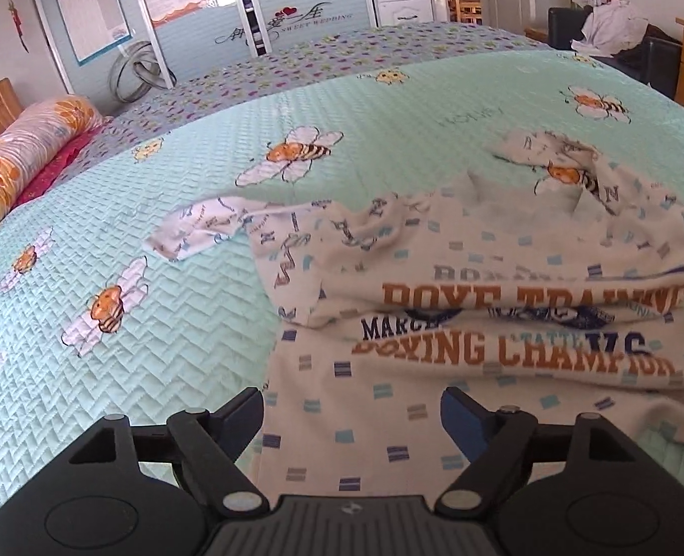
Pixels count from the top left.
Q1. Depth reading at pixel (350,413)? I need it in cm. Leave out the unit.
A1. 23.0

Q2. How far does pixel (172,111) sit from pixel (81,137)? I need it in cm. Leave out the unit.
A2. 50.9

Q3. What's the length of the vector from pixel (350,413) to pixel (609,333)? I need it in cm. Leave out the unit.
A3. 19.9

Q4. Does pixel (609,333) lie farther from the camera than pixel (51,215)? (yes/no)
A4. no

